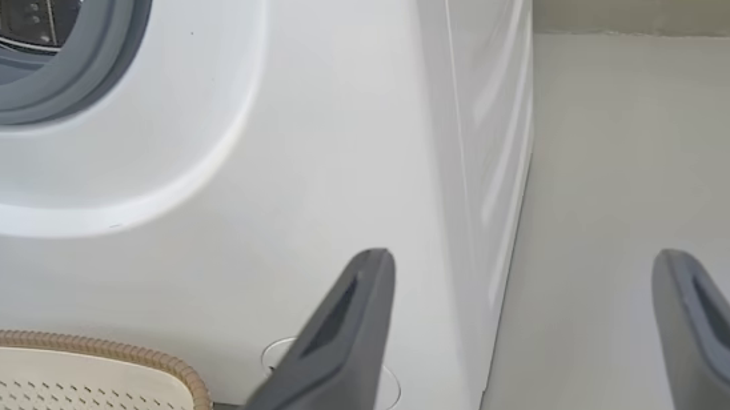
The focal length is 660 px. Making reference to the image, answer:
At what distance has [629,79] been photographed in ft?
2.80

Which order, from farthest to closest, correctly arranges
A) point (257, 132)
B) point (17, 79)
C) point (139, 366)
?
point (139, 366), point (17, 79), point (257, 132)

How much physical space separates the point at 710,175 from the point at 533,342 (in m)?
0.31

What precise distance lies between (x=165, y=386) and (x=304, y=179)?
0.21m

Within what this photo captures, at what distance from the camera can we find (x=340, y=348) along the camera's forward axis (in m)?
0.08

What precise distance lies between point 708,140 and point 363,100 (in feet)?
1.91

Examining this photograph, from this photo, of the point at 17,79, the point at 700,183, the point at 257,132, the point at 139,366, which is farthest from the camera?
the point at 700,183

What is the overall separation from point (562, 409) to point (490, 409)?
0.191ft

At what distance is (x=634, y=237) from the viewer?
641 millimetres

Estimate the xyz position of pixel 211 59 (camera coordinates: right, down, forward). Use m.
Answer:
(-0.077, -0.075, 0.351)

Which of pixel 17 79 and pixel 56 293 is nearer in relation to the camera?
pixel 17 79

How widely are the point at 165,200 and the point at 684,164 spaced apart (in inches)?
22.15

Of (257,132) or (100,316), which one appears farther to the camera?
(100,316)

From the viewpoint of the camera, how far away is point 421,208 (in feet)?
1.16

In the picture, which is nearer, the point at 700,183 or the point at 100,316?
the point at 100,316

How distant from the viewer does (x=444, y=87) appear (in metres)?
0.33

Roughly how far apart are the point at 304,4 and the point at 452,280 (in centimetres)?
18.4

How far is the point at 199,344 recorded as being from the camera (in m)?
0.52

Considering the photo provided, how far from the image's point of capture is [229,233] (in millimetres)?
417

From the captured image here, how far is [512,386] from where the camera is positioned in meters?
0.55

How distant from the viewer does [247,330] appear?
487mm

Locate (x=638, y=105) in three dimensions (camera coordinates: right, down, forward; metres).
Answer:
(0.356, -0.130, 0.806)

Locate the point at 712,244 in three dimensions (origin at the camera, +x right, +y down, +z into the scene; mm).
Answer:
(345, 41, 610)
